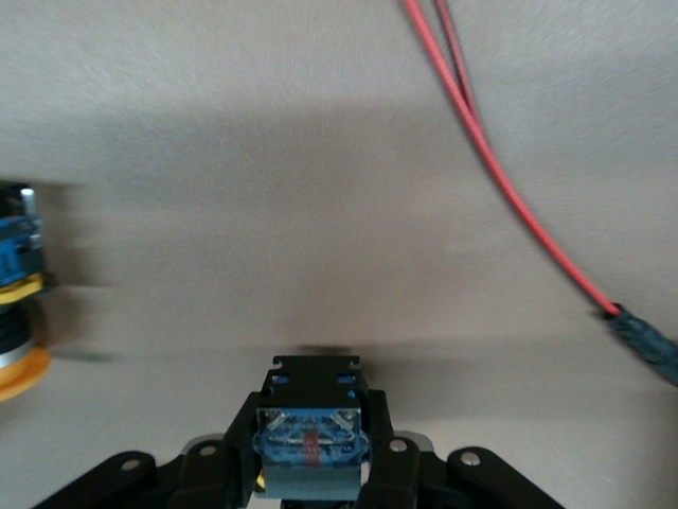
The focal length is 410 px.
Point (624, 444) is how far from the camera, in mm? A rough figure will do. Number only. 162
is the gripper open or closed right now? it looks closed on a block-like part with a clear blue section, with a black arm on each side of it.
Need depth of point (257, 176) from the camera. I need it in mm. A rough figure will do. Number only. 138
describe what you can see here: a black gripper at the bottom has a black and clear blue part between its arms, above a plain greyish surface. a blue, black and yellow object with an orange base is cut off at the left edge. a red cable with a dark sleeve on its end runs down the right side.
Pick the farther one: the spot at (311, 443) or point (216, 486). spot at (311, 443)
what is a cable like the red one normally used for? a cable like that is normally used to carry electrical power or signals.
